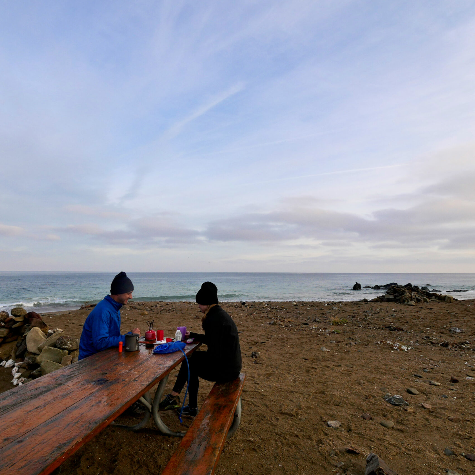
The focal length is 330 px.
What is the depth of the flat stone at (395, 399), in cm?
497.7
